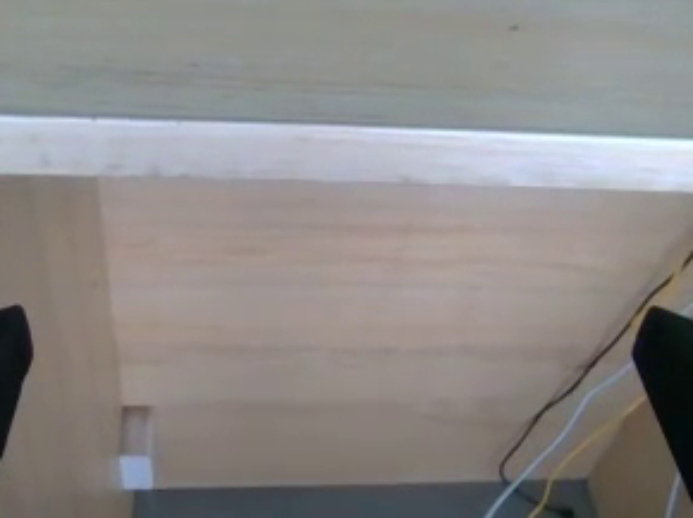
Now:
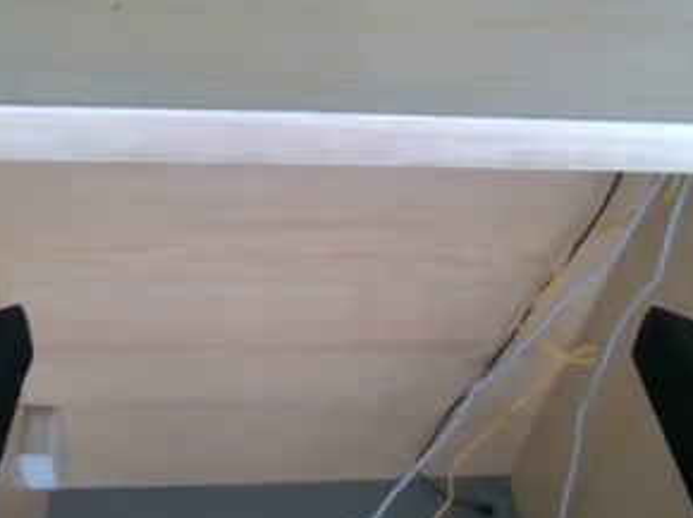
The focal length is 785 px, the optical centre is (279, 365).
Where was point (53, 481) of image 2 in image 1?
[150, 481]
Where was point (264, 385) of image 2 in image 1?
[362, 388]
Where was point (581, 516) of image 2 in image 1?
out of view
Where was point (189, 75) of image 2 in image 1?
[666, 104]
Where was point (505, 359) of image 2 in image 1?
[608, 364]
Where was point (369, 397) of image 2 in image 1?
[463, 401]
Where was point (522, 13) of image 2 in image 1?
out of view
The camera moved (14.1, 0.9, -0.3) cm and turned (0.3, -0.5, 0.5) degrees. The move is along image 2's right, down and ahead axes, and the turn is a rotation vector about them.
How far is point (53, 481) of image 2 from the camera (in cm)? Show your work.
Same point in image 1: (150, 481)
Lens distortion: small
Without the rotation = (150, 481) rotated by (-0.3, 0.5, -0.5) degrees = (158, 486)
Parallax in x = 158 − 53 = 105 px
Pixels from centre = 158 − 279 = -121 px
Depth = (focal length × move right − pixels from centre × move ahead) / parallax = (785 × 14.1 − (-121) × (-0.3)) / 105 = (11068.5 − 36.3) / 105 = 11032.2 / 105 = 105.1 cm
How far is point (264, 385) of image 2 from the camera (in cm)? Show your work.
Same point in image 1: (362, 388)
Lens distortion: small
Without the rotation = (362, 388) rotated by (-0.3, 0.5, -0.5) degrees = (369, 391)
Parallax in x = 369 − 264 = 105 px
Pixels from centre = 369 − 279 = 90 px
Depth = (focal length × move right − pixels from centre × move ahead) / parallax = (785 × 14.1 − 90 × (-0.3)) / 105 = (11068.5 − (-27)) / 105 = 11095.5 / 105 = 105.7 cm
